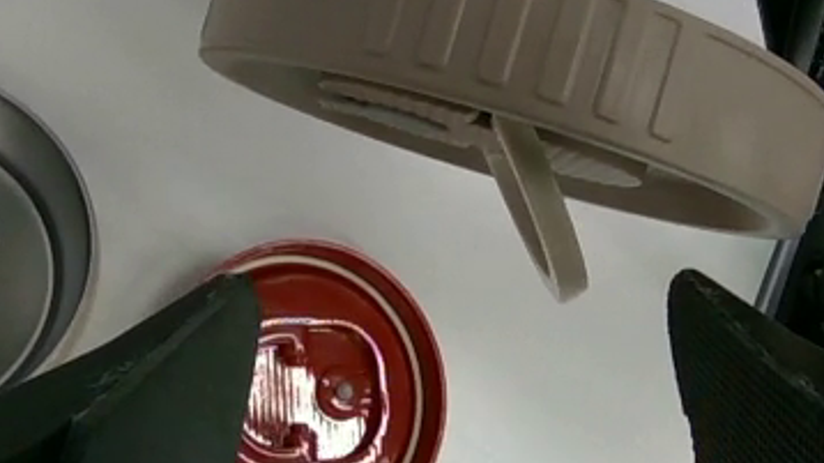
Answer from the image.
**Question:** The red lid near (348, 401), left or right of the fingertips, and how much?
a: left by 4.1 cm b: right by 4.1 cm
**Answer:** a

**Question:** How far is the beige lid near (537, 74) displaced sideways from the gripper fingers?
**Answer:** Right by 1.1 cm.

**Question:** How much more forward travel do the fingers need to be level with the beige lid near (537, 74)?
**Answer:** 0.5 cm.

**Question:** How far forward until the jaws are level with the red lid near (348, 401)?
a: 2.4 cm b: 14.4 cm c: 7.9 cm d: 4.4 cm
**Answer:** c

